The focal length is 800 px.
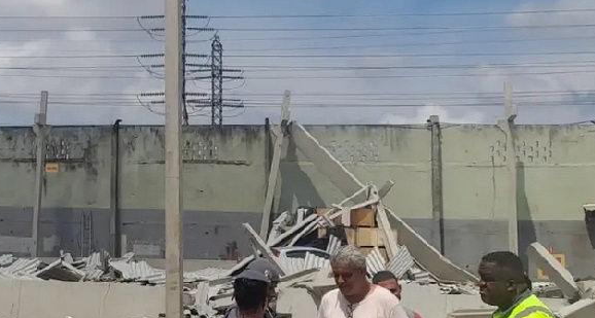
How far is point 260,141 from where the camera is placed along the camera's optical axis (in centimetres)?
2678

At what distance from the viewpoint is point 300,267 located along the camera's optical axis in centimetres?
1793

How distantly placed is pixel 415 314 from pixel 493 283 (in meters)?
1.84

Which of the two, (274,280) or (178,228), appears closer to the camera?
(274,280)

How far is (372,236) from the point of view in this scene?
21598mm

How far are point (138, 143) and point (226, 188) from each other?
344 centimetres

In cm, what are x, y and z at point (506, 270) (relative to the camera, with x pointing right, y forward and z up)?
(97, 376, -52)

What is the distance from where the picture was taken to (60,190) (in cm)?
2686

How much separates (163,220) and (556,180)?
1320 centimetres

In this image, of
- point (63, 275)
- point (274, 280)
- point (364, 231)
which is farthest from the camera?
point (364, 231)

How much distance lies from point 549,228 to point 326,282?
16.2 m

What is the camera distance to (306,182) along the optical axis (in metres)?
26.9

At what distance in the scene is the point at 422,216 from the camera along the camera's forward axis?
88.6ft

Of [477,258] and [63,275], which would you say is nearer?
[63,275]

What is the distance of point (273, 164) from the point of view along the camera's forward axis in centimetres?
2611

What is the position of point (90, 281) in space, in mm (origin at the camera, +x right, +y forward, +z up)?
(-4368, 16483, -2582)

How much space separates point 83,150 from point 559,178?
1604 cm

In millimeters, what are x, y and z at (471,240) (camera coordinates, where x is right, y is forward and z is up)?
(5806, 26922, -2718)

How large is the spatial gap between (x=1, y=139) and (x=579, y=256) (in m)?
19.8

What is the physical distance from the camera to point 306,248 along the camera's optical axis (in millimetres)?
20853

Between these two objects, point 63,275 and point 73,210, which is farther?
point 73,210

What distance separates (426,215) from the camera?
88.6ft

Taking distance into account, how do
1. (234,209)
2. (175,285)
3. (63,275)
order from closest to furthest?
1. (175,285)
2. (63,275)
3. (234,209)
